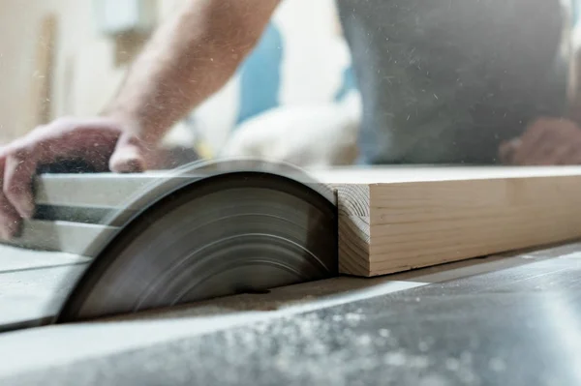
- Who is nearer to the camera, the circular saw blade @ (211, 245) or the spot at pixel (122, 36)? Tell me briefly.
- The circular saw blade @ (211, 245), I think.
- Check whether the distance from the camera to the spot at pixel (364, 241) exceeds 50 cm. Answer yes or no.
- Yes
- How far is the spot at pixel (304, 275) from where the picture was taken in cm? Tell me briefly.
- I'd say 84.1 cm.
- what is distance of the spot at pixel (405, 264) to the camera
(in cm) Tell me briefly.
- The camera is 87.5 cm from the spot at pixel (405, 264).
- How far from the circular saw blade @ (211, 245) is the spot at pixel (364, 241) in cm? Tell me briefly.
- Around 14.9 cm, point to point.
